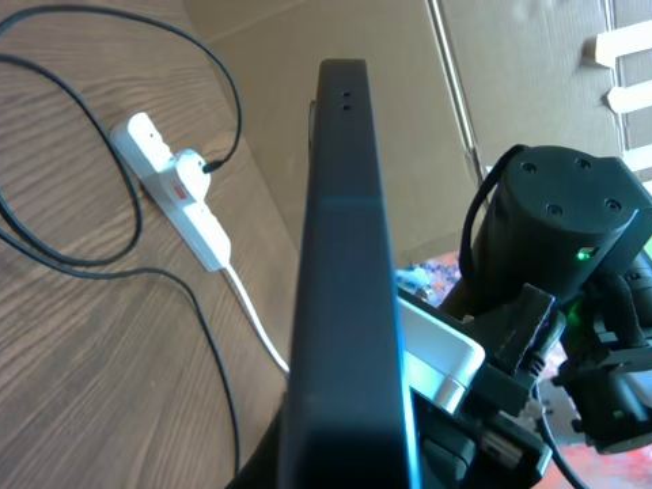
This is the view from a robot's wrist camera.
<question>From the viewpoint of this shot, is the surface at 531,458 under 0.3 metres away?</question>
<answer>Yes</answer>
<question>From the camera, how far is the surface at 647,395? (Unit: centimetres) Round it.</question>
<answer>Somewhere near 26 centimetres.</answer>
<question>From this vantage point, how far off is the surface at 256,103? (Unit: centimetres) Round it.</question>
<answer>About 91 centimetres.</answer>
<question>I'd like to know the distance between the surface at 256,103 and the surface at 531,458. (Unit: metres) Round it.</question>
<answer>About 0.85 metres, straight-line.</answer>
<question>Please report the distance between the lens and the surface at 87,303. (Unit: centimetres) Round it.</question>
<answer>Estimated at 36 centimetres.</answer>
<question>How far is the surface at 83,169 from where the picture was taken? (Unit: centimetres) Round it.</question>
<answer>About 41 centimetres.</answer>
